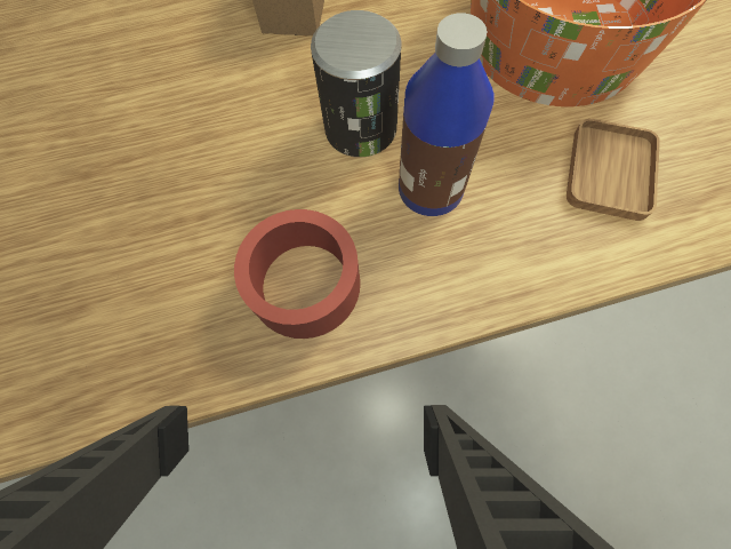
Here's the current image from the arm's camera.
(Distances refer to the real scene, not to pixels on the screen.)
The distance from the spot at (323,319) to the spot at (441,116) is 17.2 cm.
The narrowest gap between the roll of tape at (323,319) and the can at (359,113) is 8.9 cm.
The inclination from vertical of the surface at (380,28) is 90 deg.
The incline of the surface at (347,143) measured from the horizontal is 90 deg.
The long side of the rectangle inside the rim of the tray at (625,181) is 9.2 cm.
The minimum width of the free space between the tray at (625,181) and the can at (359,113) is 17.4 cm.
